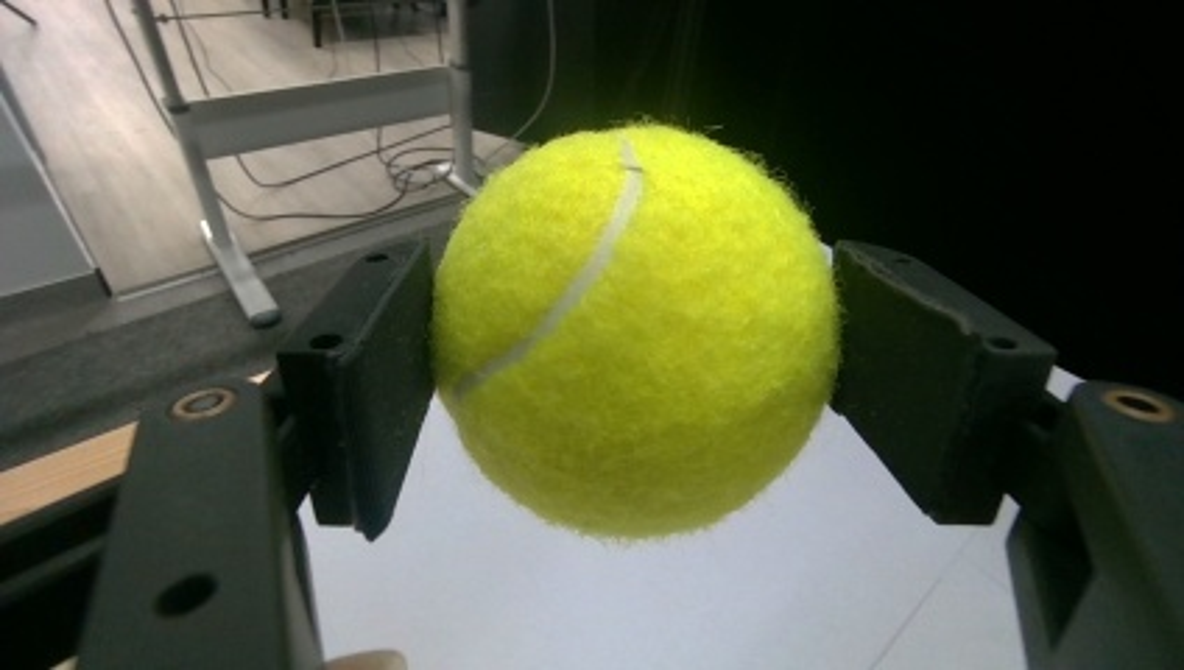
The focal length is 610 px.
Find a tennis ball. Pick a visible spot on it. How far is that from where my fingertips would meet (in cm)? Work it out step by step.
Where the fingertips would meet: pixel (618, 308), depth: about 10.8 cm
Tennis ball: pixel (635, 314), depth: about 8.3 cm
Ahead = object depth - fingertip depth = 8.3 - 10.8 = -2.5 cm
Right of the fingertips: about 0.1 cm
Down from the fingertips: about 0.2 cm
Total distance = sqrt(ahead^2 + right^2 + down^2) = sqrt((-2.5)^2 + 0.1^2 + 0.2^2) = 2.5 cm
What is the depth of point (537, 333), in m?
0.087
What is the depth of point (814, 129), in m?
1.328
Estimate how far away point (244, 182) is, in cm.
200.6
